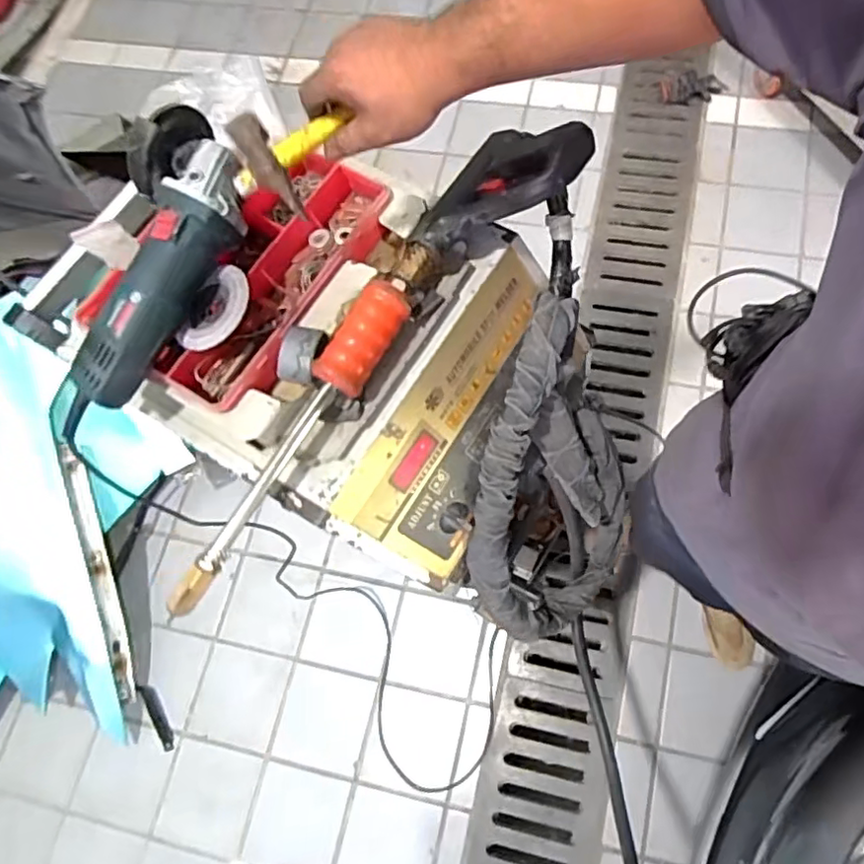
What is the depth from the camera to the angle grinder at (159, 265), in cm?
59.1
